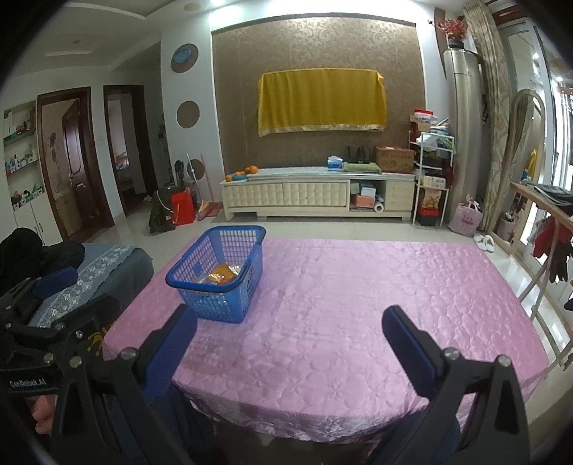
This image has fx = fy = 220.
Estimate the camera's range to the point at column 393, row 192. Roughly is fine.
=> 158cm.
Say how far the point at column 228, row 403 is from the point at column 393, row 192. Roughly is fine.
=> 171cm.
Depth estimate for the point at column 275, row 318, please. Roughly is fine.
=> 45cm.
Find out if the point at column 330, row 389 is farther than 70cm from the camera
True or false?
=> False.
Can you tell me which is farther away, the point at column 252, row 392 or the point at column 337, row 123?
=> The point at column 337, row 123.
